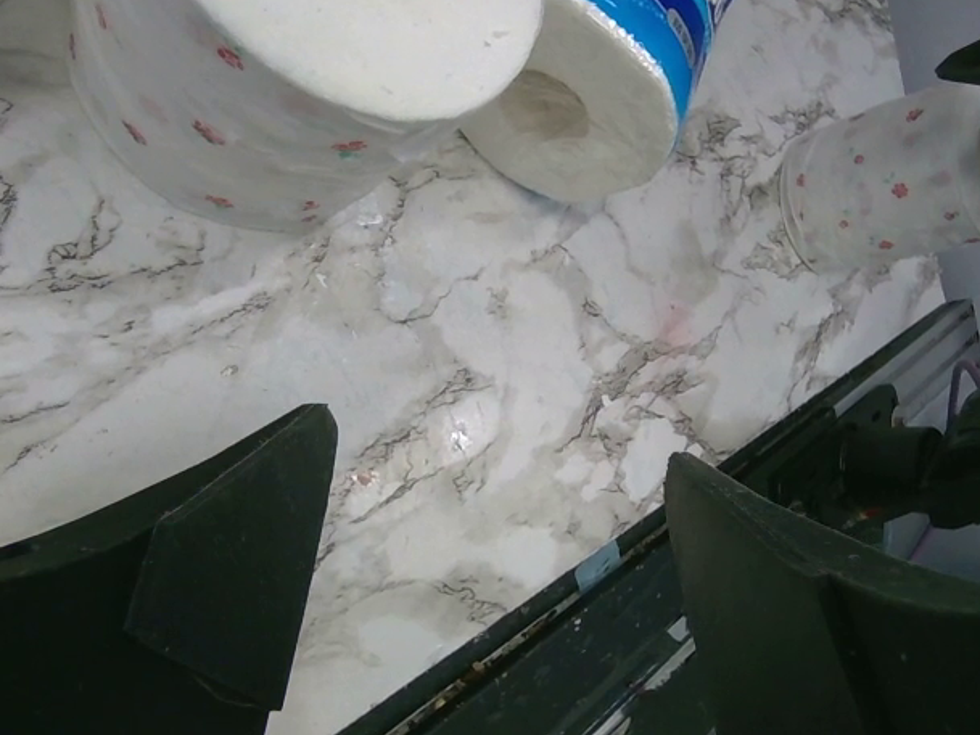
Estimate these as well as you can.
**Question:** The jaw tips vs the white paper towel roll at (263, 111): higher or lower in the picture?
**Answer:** lower

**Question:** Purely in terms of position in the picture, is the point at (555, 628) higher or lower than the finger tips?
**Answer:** lower

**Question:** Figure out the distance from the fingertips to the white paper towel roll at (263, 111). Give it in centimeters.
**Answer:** around 10.3 centimeters

